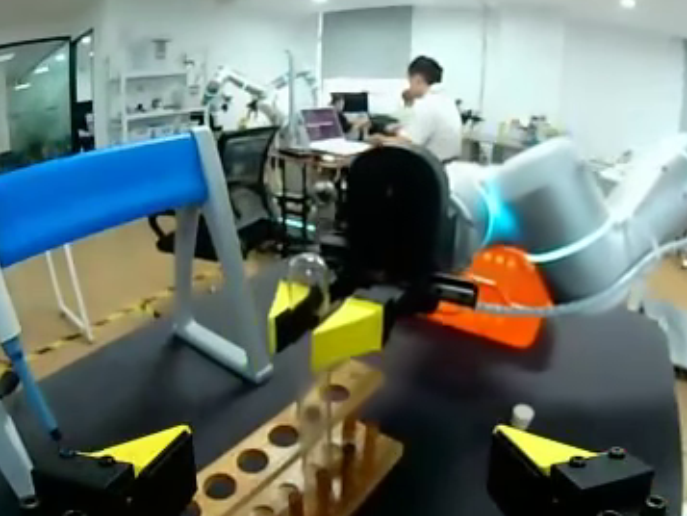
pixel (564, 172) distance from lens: 0.34 m
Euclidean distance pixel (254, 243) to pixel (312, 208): 1.20 m
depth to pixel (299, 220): 2.73 m
